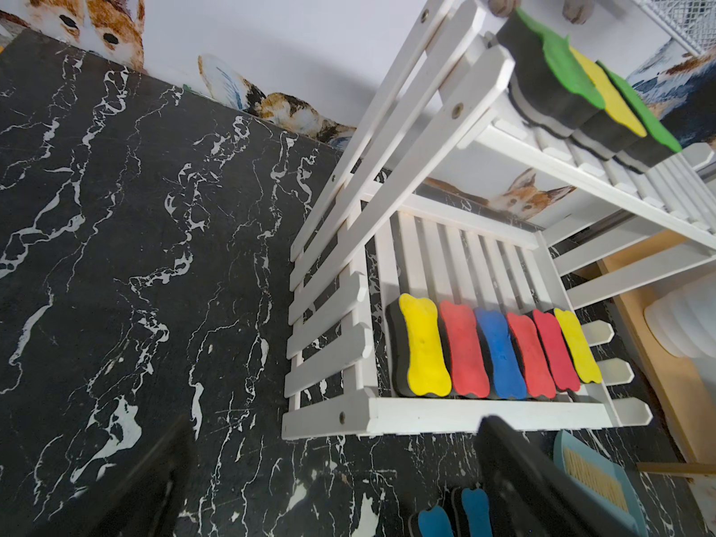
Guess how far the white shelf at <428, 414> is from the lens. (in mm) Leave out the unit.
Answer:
214
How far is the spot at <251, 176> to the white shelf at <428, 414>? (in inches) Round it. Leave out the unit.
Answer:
14
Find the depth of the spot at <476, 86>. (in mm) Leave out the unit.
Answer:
133
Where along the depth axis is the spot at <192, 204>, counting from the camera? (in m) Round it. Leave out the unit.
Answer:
0.35
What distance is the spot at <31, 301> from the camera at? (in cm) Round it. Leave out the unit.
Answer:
24
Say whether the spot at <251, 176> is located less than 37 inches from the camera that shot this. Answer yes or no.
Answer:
yes
